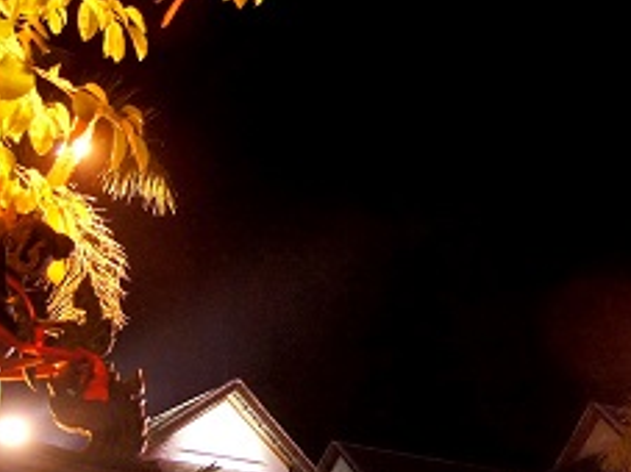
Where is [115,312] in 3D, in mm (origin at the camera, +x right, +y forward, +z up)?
(-1824, 10919, -726)

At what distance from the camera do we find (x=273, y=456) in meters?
32.7

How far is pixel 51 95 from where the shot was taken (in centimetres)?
543

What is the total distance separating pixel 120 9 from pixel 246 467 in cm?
2794

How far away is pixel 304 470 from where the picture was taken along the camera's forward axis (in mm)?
32823

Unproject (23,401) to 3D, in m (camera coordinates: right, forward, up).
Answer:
(-6.86, 28.19, -3.99)

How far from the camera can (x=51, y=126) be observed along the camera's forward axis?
4681 mm

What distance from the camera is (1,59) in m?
4.16

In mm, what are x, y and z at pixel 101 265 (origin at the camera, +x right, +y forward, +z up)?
(-1983, 11153, -294)

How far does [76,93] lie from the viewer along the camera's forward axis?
4.66m

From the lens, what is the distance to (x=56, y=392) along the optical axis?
5.02 m

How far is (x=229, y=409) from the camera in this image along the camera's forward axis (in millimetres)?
32647

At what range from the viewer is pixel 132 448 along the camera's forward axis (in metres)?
5.05
